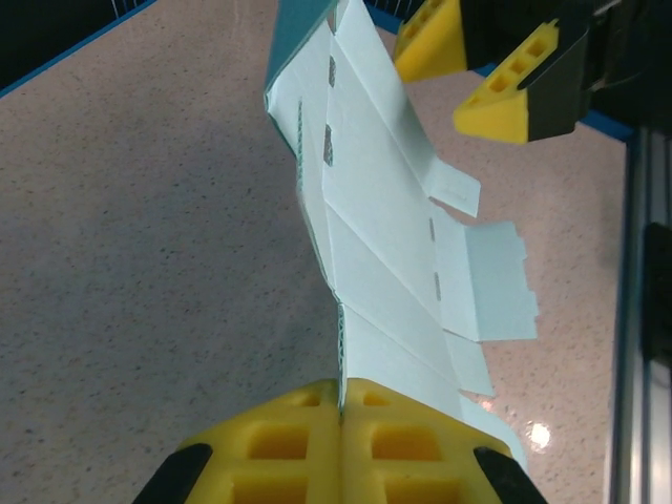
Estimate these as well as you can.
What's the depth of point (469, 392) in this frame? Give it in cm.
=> approximately 24.7 cm
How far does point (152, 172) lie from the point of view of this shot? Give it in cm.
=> approximately 42.6 cm
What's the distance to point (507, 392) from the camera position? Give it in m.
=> approximately 0.378 m
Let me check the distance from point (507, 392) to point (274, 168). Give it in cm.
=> approximately 33.1 cm
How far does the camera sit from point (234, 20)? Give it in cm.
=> approximately 58.6 cm
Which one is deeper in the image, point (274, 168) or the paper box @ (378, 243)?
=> point (274, 168)
